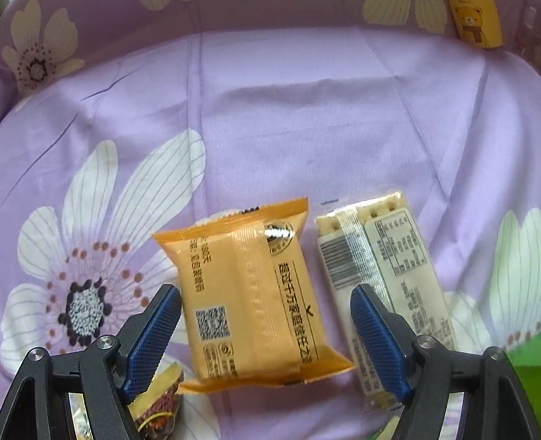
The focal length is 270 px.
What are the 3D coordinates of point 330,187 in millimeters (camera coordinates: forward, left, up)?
(158, -36, 19)

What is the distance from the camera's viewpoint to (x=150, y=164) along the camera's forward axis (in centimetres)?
17.8

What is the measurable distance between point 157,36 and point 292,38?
0.551ft

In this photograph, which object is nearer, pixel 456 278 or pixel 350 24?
pixel 456 278

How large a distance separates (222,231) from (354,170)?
0.090m

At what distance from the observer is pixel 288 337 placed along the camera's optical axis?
10.3 centimetres

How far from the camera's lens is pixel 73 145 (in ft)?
0.643

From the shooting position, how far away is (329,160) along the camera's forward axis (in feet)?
0.541

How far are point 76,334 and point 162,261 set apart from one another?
89 millimetres

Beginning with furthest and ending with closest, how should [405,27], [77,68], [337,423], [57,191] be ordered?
[77,68], [405,27], [57,191], [337,423]

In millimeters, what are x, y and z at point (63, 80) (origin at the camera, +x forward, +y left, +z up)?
(249, 284, 191)

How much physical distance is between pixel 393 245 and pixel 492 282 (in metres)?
0.080

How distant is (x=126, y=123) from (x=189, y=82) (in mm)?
66

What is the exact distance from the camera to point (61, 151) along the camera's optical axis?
0.644 ft

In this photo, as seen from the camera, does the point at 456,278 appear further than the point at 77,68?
No

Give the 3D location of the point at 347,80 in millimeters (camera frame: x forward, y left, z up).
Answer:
(189, -63, 111)

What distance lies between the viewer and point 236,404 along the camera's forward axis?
0.118m

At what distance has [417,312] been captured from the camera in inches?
4.33

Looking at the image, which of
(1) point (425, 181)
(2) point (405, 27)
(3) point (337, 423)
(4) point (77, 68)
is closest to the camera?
(3) point (337, 423)

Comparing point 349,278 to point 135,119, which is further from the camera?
point 135,119

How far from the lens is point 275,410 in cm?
11.5

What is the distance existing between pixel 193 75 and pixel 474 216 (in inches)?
9.77

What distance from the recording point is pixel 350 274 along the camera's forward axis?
12.3 centimetres
